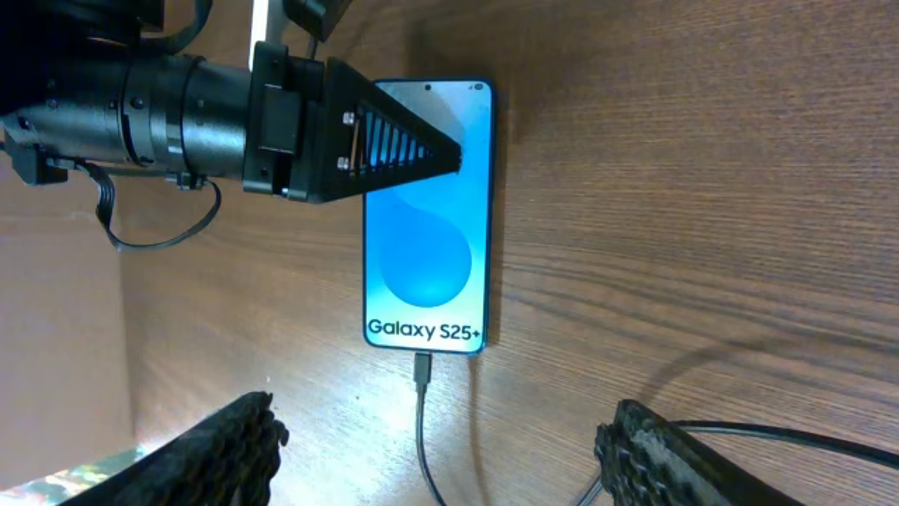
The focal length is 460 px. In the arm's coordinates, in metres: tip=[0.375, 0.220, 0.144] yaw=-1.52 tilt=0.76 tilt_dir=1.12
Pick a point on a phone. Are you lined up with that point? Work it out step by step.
Phone: at (429, 217)
Where the gripper would land if lowered vertically: (658, 305)
Gap right in the picture ≈ -0.124 m
Gap up in the picture ≈ 0.039 m
Picture right, in the arm's axes = (cos(yaw), sin(yaw)) = (cos(-1.52), sin(-1.52)) = (0.051, -0.999)
Picture up, in the arm's axes = (-sin(yaw), cos(yaw)) = (0.999, 0.051)
Move = gap right · picture right + gap up · picture up = -0.124 · (0.051, -0.999) + 0.039 · (0.999, 0.051) = (0.033, 0.126) m
Target = tip + move = (0.375, 0.220) + (0.033, 0.126) = (0.408, 0.346) m
Distance to move = √(0.033² + 0.126²) = 0.130 m
Lined up (within 0.02 m)? 0.130 ≥ 0.02, so no
